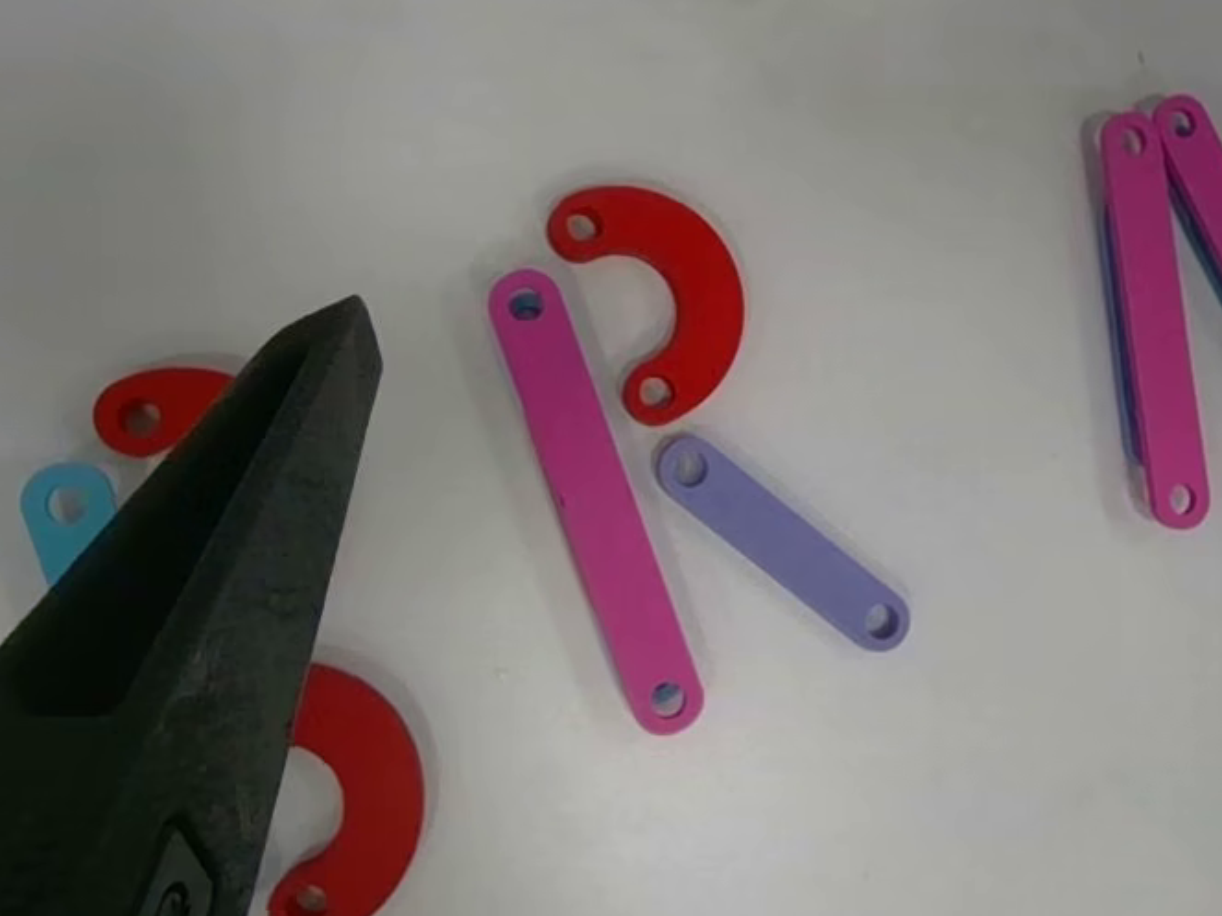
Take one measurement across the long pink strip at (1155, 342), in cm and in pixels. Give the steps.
Real span: about 13.1 cm
Edge pixels: (1125, 113), (1180, 527)
Apparent span = sqrt((1180 - 1125)^2 + (527 - 113)^2) = 418 px
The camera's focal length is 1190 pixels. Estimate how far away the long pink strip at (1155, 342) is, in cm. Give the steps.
Depth = focal length * real span / apparent span = 1190 * 13.1 / 418 = 37.3 cm
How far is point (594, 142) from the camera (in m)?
0.340
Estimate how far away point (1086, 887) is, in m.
0.356
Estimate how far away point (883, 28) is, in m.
0.366
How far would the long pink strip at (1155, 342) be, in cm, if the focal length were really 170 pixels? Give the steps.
Depth = focal length * real span / apparent span = 170 * 13.1 / 418 = 5.3 cm
